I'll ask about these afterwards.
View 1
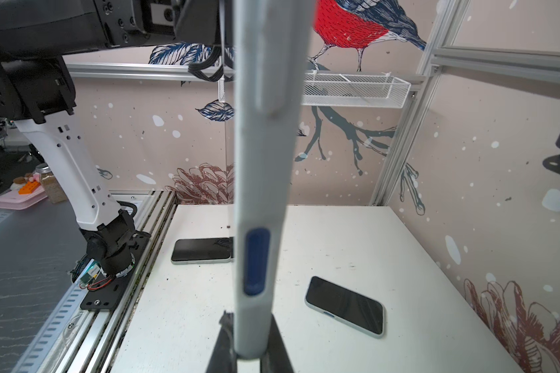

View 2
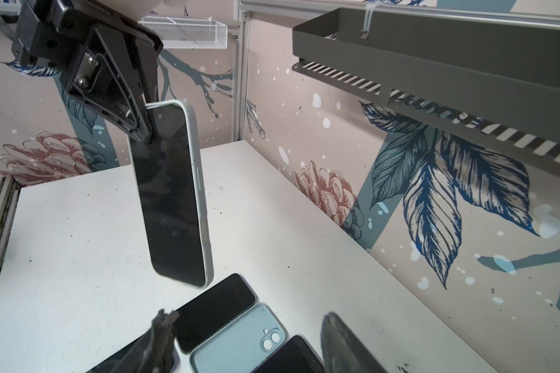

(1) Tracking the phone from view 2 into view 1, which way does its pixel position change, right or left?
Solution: right
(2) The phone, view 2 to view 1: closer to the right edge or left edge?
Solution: right edge
